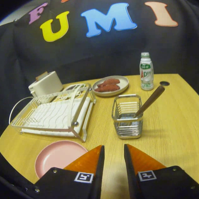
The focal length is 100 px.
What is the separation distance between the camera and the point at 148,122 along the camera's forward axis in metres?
0.283

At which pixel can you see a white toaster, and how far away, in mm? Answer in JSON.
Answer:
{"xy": [45, 83], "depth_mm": 587}

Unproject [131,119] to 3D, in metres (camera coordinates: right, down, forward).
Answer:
(0.069, 0.049, 0.218)

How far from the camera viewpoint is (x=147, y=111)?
1.081ft

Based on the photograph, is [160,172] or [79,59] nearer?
[160,172]

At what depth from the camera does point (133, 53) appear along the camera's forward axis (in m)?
0.583

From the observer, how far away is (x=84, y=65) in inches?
29.10

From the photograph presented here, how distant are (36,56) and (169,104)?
1.071 m

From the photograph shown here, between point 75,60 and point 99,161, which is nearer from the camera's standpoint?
point 99,161

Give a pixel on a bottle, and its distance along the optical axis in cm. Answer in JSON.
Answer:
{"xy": [146, 72], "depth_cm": 38.7}

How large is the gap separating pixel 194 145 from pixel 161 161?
0.340 feet

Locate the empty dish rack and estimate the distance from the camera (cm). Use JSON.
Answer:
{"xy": [53, 114], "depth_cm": 46.3}

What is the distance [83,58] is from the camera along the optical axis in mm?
703

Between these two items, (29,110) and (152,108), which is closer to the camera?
(152,108)

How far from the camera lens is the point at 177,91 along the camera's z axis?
374 millimetres

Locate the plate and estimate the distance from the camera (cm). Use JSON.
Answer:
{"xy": [57, 157], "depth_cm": 24.3}

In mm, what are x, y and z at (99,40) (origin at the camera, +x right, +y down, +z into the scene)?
(-18, -458, 595)

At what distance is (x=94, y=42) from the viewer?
24.09 inches

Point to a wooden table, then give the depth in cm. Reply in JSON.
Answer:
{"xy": [178, 130], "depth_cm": 21.4}

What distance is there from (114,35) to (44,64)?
2.114ft

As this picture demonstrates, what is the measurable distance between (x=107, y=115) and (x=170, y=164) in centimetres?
27.7

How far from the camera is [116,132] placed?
251 millimetres

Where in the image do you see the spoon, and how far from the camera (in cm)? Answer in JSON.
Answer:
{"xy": [150, 100], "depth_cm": 17.4}
